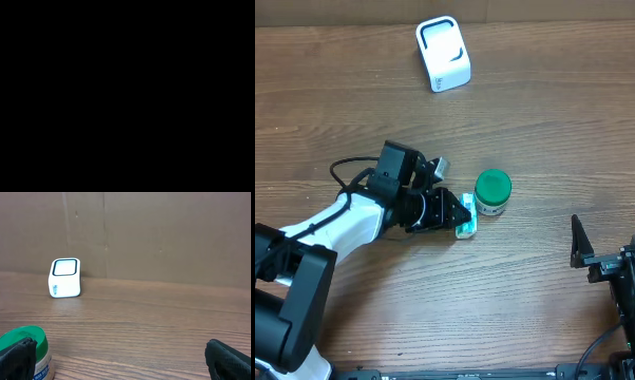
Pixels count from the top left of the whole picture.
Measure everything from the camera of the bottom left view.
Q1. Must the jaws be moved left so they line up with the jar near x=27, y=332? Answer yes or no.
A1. yes

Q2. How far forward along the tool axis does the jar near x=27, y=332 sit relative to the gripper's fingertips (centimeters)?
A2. 12.9 cm

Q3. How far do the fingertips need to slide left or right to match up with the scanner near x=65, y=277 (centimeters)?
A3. 17.9 cm to the left

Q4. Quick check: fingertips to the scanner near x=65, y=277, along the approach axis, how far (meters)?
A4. 0.393 m

